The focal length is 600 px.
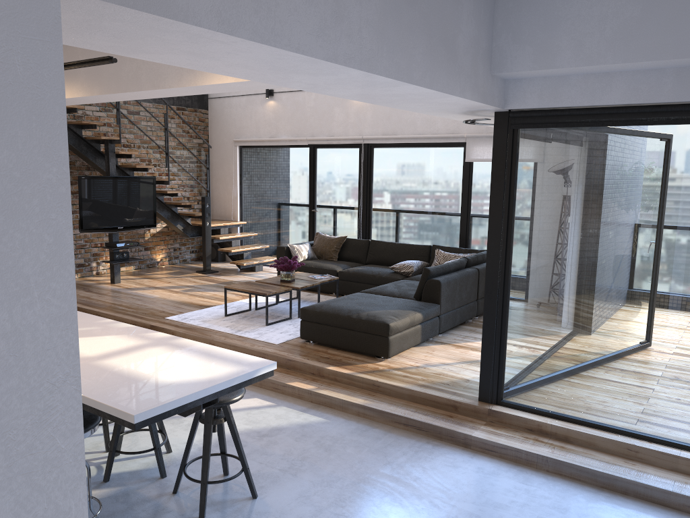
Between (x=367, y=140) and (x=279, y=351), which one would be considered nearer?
(x=279, y=351)

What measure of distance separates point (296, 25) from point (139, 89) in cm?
293

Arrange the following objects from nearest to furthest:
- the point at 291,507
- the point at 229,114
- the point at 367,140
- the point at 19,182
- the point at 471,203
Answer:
the point at 19,182, the point at 291,507, the point at 471,203, the point at 367,140, the point at 229,114

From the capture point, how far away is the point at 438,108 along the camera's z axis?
3880 mm

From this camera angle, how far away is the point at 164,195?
9.31 m

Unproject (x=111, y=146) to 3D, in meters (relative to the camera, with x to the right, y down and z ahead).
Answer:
(-3.21, -1.67, 8.21)

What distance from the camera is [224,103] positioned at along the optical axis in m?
10.3

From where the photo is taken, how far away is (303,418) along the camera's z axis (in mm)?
4487

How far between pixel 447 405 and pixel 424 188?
4.59 meters

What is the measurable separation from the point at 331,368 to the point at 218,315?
2.16 m

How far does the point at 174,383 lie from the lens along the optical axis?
2.61 meters

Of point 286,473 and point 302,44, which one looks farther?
point 286,473

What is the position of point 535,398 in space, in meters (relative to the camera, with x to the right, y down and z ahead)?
(1.32, 0.90, 4.15)

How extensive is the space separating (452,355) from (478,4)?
3090 millimetres

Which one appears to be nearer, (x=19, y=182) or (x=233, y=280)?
(x=19, y=182)

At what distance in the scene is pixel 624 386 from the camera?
3809 millimetres

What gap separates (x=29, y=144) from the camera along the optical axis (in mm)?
617

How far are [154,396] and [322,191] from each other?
7.25 metres

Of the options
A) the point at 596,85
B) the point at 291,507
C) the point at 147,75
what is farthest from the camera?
the point at 147,75

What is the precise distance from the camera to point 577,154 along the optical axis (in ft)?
12.5

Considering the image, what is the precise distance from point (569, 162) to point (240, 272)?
664 cm

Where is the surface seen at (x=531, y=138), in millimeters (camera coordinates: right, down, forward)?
(1234, -858, 3958)

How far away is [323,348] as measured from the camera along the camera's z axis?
220 inches
